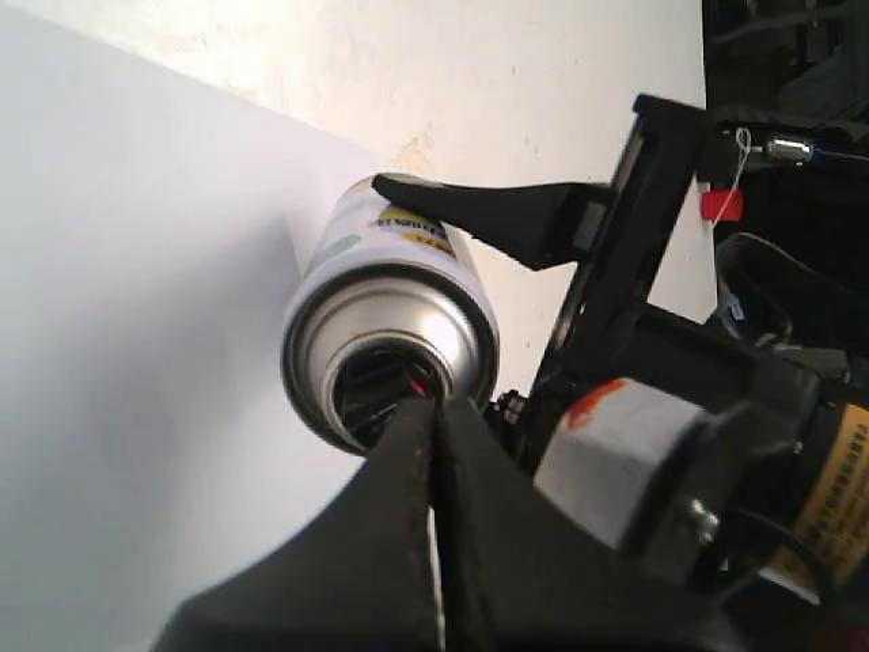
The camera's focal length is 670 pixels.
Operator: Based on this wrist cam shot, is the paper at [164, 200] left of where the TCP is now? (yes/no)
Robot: yes
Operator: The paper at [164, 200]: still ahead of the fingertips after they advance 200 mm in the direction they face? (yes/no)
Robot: no
